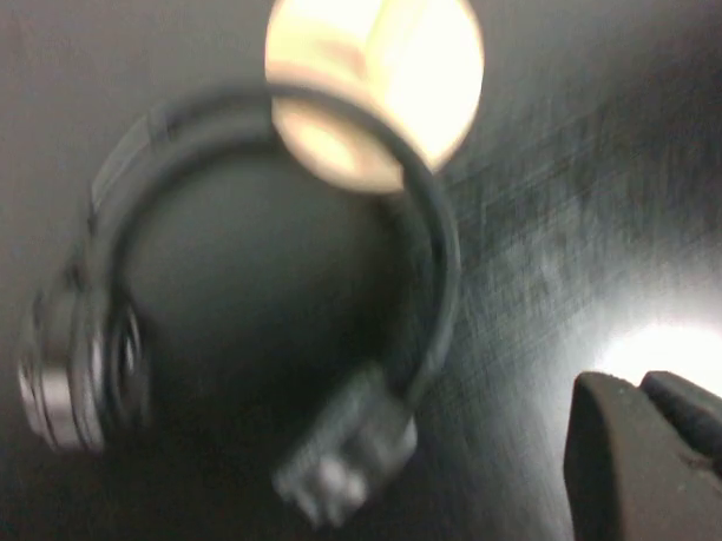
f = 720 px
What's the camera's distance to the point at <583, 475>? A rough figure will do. approximately 11 centimetres
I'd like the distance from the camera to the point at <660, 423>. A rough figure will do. approximately 10 centimetres
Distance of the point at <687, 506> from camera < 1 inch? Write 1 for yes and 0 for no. 0
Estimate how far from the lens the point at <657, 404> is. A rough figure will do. approximately 10 centimetres
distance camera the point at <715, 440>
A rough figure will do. approximately 9 centimetres
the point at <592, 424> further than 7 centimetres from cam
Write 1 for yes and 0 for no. 1
